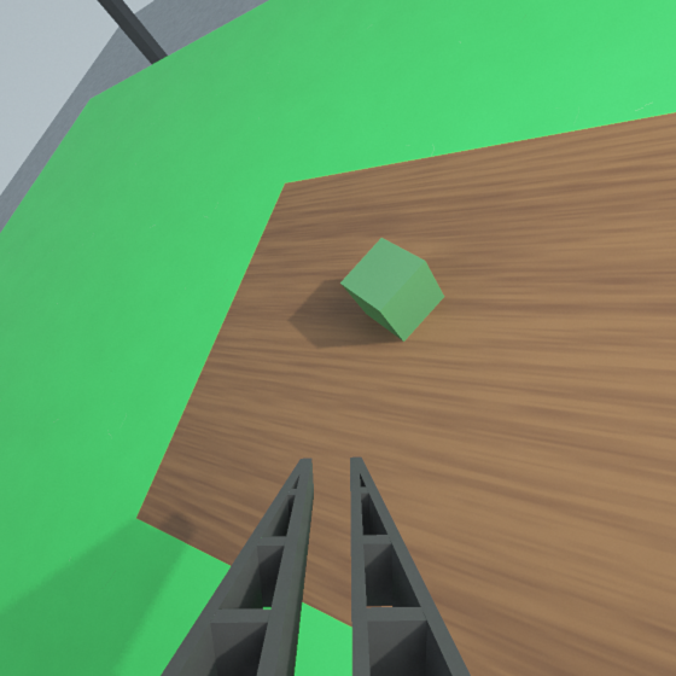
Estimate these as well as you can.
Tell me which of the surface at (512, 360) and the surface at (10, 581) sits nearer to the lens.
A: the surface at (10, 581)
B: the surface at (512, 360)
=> B
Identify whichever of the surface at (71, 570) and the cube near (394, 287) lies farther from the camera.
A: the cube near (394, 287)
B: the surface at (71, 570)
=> B
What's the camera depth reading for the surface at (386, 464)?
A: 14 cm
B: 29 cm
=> B
